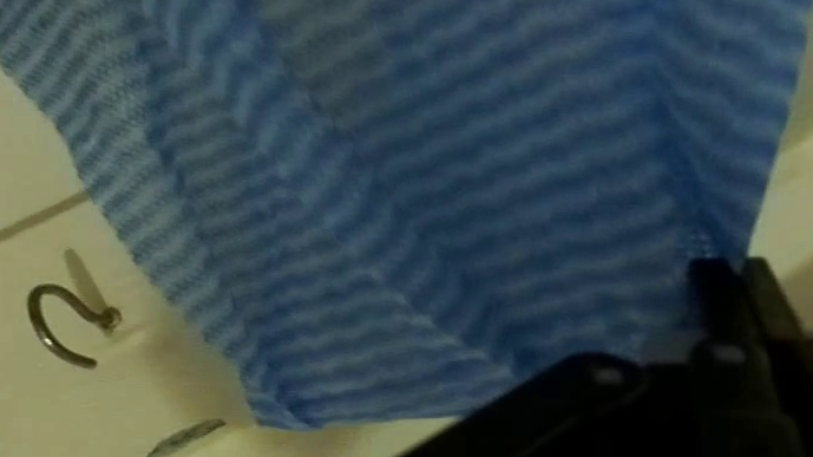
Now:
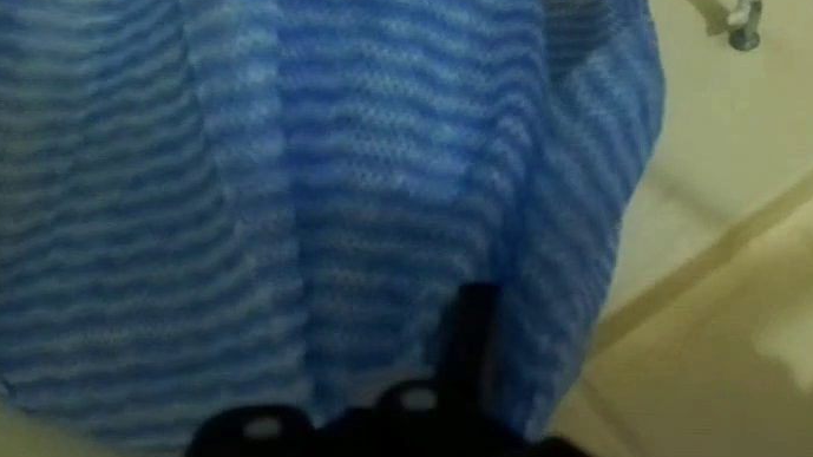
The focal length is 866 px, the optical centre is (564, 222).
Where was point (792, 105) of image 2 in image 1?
out of view
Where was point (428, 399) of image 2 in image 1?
on the gripper
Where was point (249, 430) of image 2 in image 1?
on the gripper
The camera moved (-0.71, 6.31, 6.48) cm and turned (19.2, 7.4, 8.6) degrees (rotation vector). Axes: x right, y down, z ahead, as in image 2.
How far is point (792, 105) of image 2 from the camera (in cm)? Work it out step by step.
In image 1: out of view, so can't triangulate
Estimated depth ≈ 26.5 cm
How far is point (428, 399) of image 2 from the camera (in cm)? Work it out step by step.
In image 1: it moves with the camera, so can't triangulate
Estimated depth ≈ 11.5 cm
